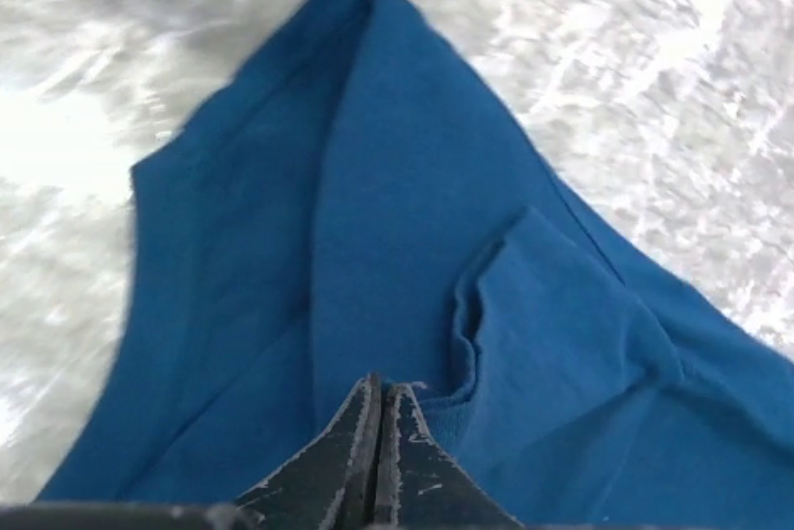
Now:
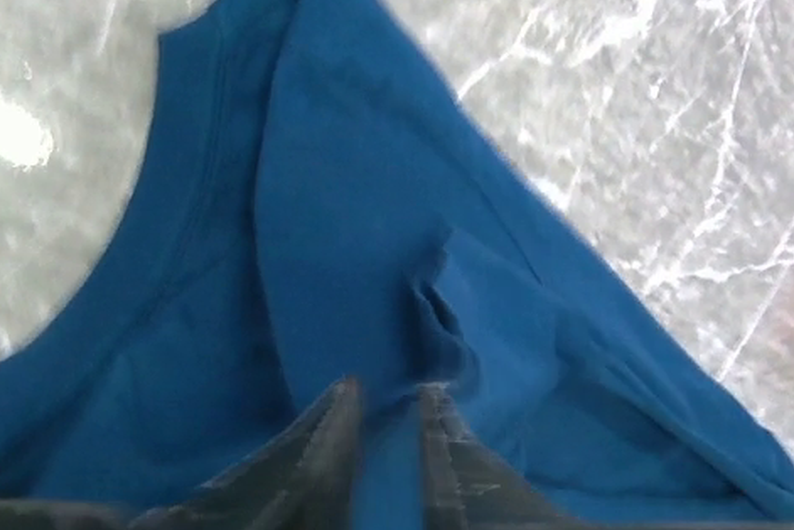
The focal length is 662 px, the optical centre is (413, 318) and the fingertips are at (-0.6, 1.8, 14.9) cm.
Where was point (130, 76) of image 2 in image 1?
[105, 216]
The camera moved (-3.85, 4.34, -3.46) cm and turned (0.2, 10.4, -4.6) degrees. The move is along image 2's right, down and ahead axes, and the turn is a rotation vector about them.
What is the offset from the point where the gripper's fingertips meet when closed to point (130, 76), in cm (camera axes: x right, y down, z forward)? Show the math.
Match in image 1: (105, 216)
Lens distortion: small
With the camera's turn undone = (105, 216) rotated by (-0.2, -10.4, 4.6) degrees = (-46, 175)
Parallax in x = -46 − 130 = -176 px
Pixels from centre = -46 − 413 = -459 px
Depth = (focal length × move right − pixels from centre × move ahead) ÷ parallax = (662 × (-3.85) − (-459) × (-3.46)) ÷ (-176) = (-2548.7 − 1588.14) ÷ (-176) = -4136.84 ÷ (-176) = 23.5 cm
Right of the camera ≈ -10.2 cm
Down from the camera ≈ -8.7 cm
Offset = (right, down, depth) − fingertips = (-10.2, -8.7, 23.5) − (-0.6, 1.8, 14.9) = (-9.6, -10.5, 8.6) cm
Between the fingers? no
